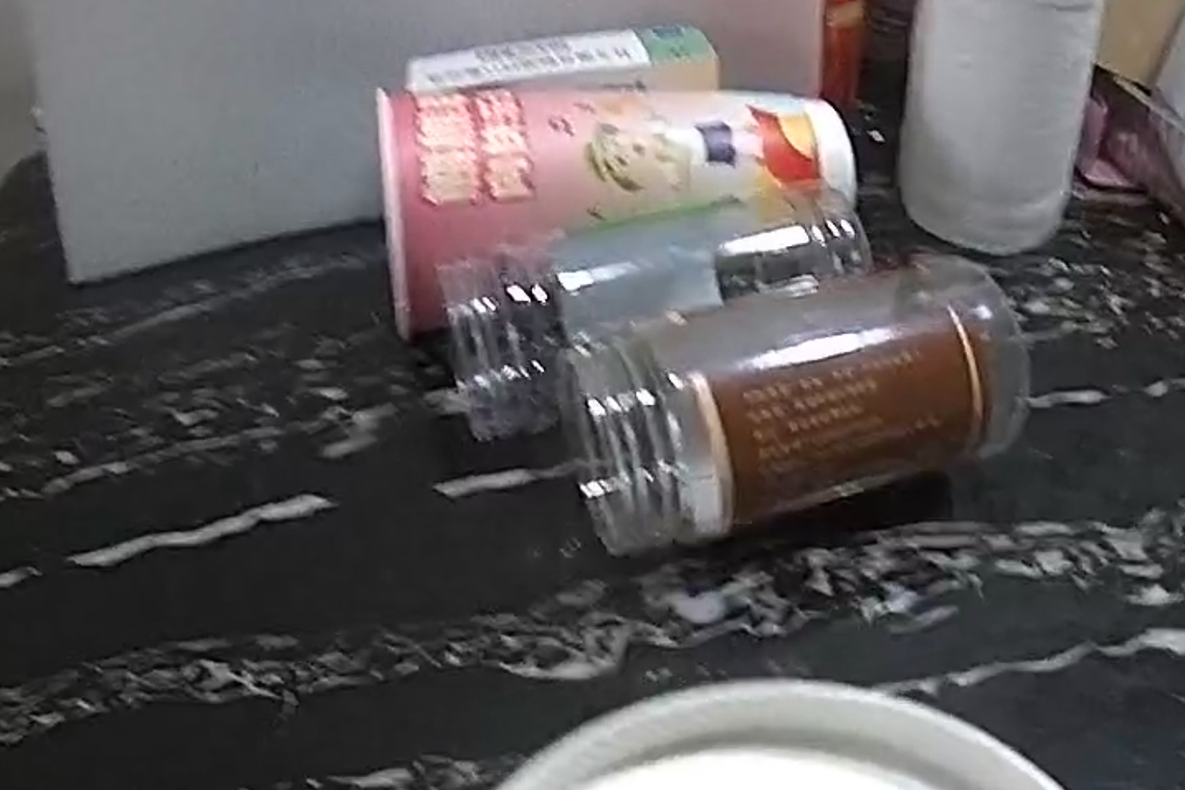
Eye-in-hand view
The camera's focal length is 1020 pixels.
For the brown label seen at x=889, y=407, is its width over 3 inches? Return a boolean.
False

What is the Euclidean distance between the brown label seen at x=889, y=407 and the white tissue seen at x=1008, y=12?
Around 7.2 inches.

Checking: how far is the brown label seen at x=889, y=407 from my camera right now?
Around 10.2 inches.

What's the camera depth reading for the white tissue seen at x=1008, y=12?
Around 12.8 inches.

